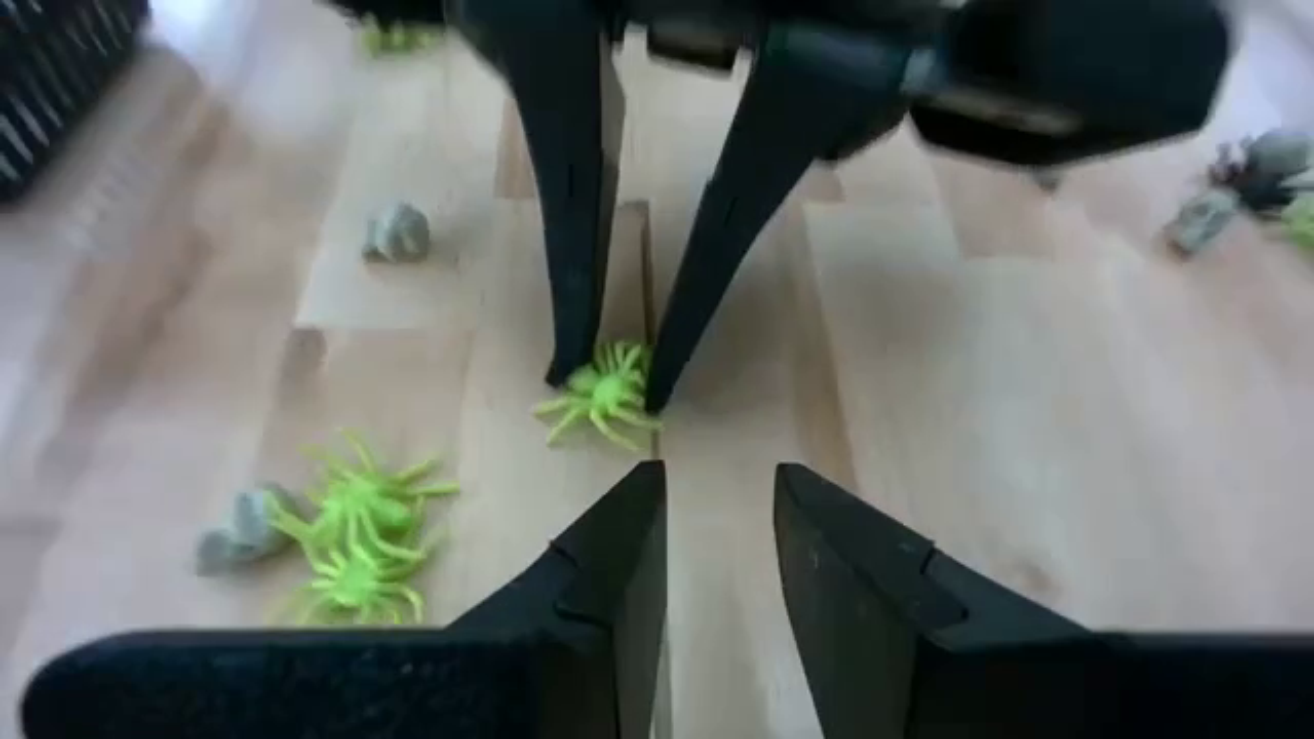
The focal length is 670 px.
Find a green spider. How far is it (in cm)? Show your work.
Location: (604, 386)
Edges: (534, 412), (641, 394)
Apparent size = √((641 − 534)² + (412 − 394)²) = 109 px
True size ≈ 2.5 cm
Depth = focal length × true size ÷ apparent size = 670 × 2.5 ÷ 109 = 15.4 cm
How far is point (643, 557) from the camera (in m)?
0.073
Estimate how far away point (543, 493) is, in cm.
14.1
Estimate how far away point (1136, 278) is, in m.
0.185
